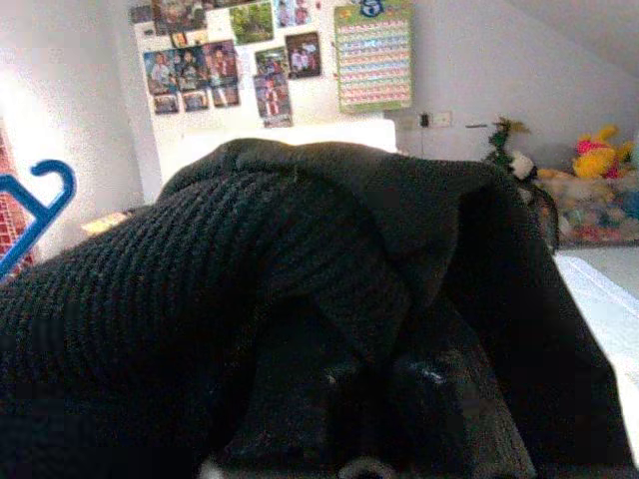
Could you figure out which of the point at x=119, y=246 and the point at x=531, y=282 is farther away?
Of the point at x=119, y=246 and the point at x=531, y=282, the one sitting further away is the point at x=531, y=282.

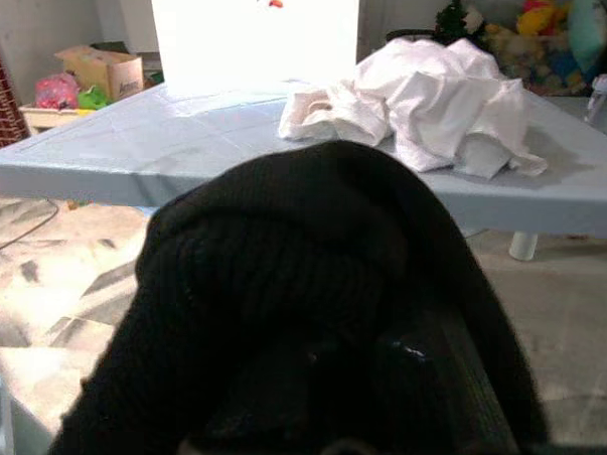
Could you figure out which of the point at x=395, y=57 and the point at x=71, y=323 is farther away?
Of the point at x=395, y=57 and the point at x=71, y=323, the one sitting further away is the point at x=71, y=323.

